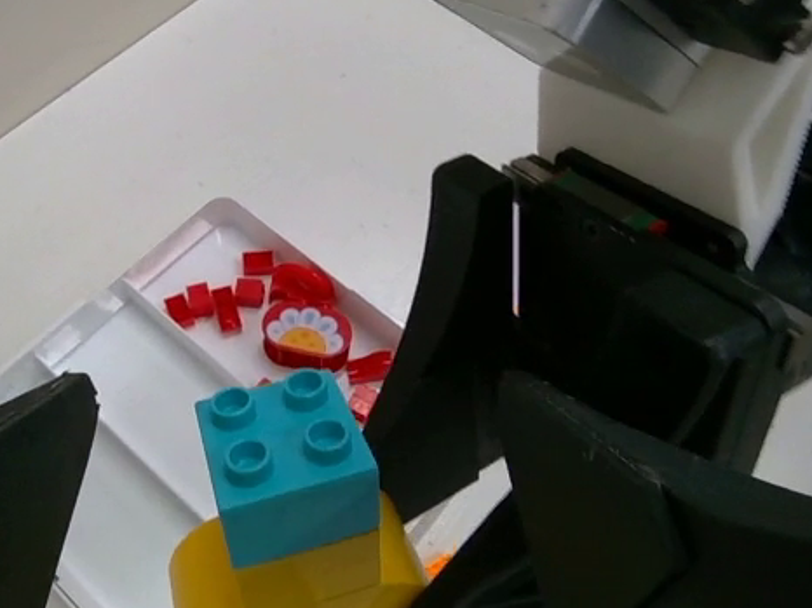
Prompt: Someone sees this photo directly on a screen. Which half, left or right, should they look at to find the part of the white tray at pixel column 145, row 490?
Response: Left.

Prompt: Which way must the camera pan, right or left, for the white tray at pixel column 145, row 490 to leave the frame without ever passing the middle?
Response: Right.

